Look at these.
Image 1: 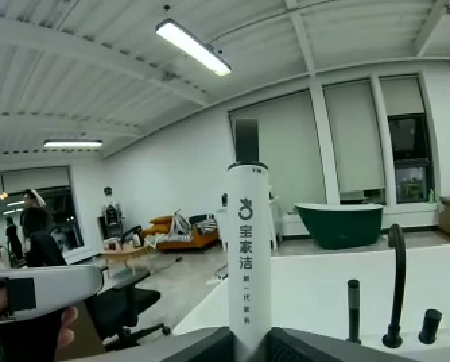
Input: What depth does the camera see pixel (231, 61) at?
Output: It's roughly 2.72 meters from the lens.
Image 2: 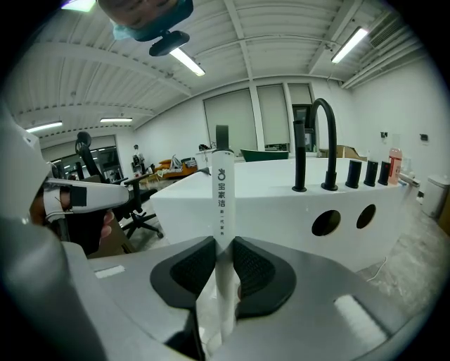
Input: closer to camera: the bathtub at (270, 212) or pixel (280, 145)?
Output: The bathtub at (270, 212) is closer to the camera.
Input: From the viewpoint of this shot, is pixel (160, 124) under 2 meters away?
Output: no
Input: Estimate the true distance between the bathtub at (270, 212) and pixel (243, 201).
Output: Somewhere around 0.08 meters.
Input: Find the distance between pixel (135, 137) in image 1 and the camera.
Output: About 4.37 meters.
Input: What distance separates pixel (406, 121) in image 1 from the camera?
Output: The camera is 2.39 meters from pixel (406, 121) in image 1.
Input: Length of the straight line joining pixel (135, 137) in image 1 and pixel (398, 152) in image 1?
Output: Around 4.92 meters, point to point.
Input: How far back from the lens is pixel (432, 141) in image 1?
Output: Roughly 2.11 meters from the viewpoint.
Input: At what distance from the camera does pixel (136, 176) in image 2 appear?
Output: It's roughly 2.38 meters from the lens.
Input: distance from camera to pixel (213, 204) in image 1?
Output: Roughly 3.85 meters from the viewpoint.
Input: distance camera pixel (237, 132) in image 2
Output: Its depth is about 2.96 meters.
